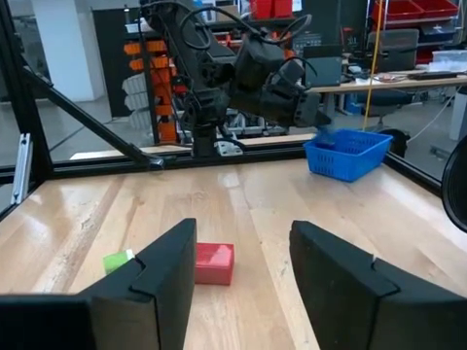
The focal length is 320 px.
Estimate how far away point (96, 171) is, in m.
0.70
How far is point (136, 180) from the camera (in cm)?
65.9
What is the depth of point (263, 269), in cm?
37.1
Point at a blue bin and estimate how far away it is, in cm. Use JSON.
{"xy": [344, 160], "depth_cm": 55.7}
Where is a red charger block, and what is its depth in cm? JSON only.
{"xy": [215, 253], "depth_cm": 36.3}
